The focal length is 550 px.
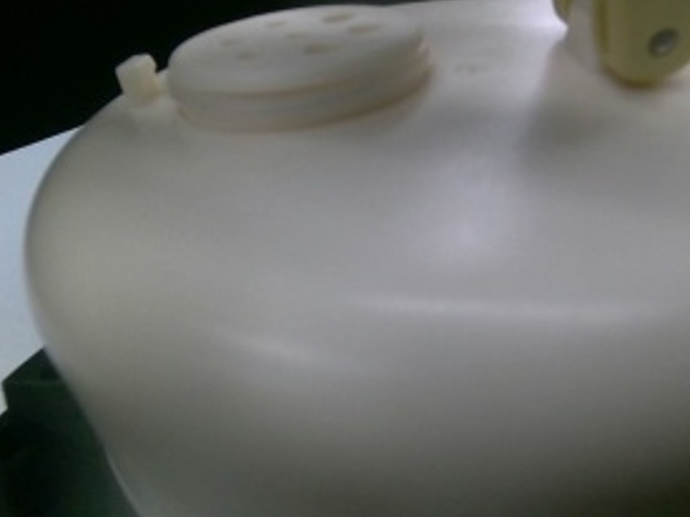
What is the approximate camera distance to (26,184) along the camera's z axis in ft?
1.08

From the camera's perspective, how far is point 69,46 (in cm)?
77.3

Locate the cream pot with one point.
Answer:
(472,274)

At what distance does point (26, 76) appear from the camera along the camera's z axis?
759mm

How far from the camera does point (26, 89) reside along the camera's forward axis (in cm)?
76.5

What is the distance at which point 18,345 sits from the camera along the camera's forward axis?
0.21 m

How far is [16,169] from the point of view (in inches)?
13.74

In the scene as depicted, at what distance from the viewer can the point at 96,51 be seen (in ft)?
2.60
